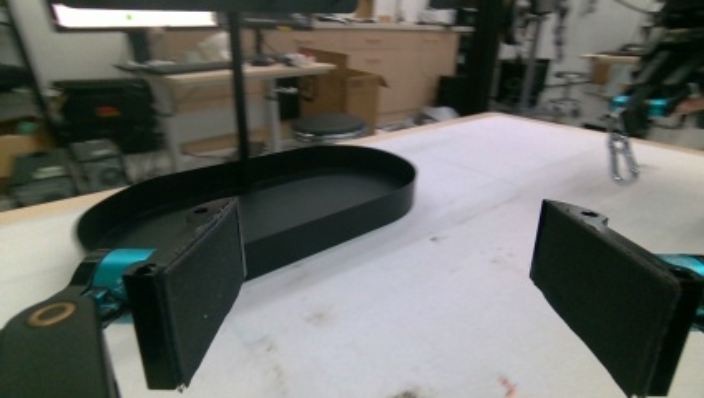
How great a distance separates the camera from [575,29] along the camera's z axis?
3713 millimetres

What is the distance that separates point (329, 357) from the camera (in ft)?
0.64

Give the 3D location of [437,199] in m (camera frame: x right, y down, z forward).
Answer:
(0.088, 0.001, 0.374)

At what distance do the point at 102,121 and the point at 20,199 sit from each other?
3.928ft

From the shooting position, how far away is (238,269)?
3.52 inches

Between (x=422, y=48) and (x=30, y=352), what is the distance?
3.34 m

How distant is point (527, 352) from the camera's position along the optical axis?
7.80 inches

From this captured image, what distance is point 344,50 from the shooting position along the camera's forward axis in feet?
8.78

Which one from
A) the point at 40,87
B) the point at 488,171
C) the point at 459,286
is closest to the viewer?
the point at 459,286

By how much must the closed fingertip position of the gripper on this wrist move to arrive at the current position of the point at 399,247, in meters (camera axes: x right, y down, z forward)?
(0.028, 0.032, 0.178)

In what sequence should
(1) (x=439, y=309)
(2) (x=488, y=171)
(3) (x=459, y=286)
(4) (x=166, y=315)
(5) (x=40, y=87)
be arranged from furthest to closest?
(5) (x=40, y=87) > (2) (x=488, y=171) > (3) (x=459, y=286) > (1) (x=439, y=309) > (4) (x=166, y=315)

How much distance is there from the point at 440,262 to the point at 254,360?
0.491 ft

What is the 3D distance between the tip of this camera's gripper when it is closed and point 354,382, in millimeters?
109

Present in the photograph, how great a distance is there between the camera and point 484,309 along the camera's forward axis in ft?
0.75

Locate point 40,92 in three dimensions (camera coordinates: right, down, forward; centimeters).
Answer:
(-186.6, -64.1, 214.2)

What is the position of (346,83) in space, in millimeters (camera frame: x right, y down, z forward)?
(-36, -690, 2155)

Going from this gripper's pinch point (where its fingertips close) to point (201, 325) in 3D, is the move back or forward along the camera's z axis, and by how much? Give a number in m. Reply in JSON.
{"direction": "back", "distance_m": 0.043}

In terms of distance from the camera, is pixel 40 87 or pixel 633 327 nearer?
pixel 633 327

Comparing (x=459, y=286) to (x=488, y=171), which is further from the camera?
(x=488, y=171)

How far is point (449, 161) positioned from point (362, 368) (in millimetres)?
347

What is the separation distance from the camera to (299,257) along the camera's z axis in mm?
274

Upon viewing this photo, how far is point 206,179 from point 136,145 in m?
2.32

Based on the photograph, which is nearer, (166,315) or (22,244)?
(166,315)

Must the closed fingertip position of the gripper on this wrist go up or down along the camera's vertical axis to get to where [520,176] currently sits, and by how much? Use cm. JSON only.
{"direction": "up", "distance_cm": 3.4}

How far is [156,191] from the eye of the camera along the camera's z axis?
336 millimetres

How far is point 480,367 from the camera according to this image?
0.620 ft

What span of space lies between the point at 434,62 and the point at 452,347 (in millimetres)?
3335
